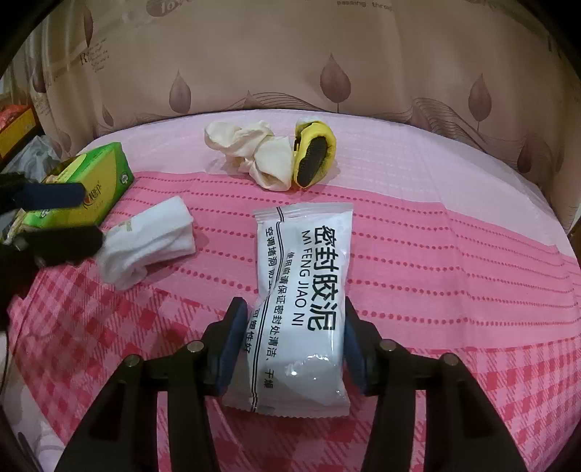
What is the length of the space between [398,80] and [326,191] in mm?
236

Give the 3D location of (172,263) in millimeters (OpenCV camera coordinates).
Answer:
(-84, 13, 143)

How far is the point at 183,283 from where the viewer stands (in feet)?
0.436

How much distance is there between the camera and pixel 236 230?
0.161 metres

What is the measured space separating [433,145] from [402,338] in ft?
0.953

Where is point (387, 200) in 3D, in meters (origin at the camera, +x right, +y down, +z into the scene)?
(0.085, -0.040, 0.179)

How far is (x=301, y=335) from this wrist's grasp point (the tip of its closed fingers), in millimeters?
41

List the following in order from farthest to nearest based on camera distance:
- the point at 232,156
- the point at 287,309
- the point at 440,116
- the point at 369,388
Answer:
1. the point at 440,116
2. the point at 232,156
3. the point at 287,309
4. the point at 369,388

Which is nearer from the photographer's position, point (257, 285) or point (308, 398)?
point (308, 398)

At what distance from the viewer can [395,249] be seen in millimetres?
146

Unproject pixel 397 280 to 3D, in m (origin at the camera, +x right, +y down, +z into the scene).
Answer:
(0.069, 0.022, 0.130)

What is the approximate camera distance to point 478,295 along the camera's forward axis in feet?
0.380

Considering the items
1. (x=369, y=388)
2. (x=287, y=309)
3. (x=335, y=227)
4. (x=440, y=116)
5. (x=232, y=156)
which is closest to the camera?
(x=369, y=388)

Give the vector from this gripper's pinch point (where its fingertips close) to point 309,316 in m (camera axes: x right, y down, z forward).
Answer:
(0.007, -0.006, -0.037)

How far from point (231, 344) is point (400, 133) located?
335 mm

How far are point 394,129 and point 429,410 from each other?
342 mm

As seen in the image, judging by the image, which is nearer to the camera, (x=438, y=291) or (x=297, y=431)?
(x=297, y=431)

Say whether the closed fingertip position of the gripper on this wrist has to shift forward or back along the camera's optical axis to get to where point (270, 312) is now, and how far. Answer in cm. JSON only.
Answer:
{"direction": "back", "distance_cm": 3.0}

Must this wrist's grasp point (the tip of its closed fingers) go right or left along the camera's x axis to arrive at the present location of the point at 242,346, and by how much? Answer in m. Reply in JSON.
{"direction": "left", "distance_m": 0.023}

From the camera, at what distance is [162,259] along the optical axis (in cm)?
13.3

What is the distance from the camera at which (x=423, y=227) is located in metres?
0.159

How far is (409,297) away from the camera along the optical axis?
12.2 cm

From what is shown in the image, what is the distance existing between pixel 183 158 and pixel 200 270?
18.0 centimetres

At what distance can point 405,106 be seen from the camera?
0.862ft

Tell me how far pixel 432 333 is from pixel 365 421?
64 millimetres

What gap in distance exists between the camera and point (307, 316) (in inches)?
3.66

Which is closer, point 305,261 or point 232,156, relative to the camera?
point 305,261
